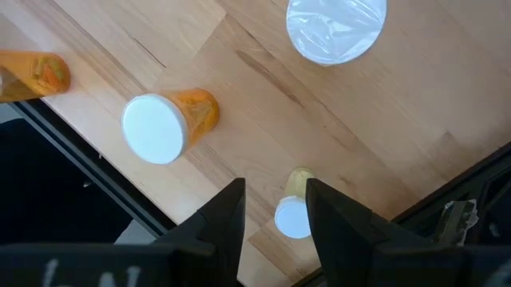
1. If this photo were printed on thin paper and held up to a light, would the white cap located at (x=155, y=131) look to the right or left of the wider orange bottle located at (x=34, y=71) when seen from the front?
right
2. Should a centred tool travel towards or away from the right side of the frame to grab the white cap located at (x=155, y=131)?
away from
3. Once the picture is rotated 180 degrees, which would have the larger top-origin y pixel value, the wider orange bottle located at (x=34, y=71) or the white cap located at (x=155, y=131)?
the wider orange bottle
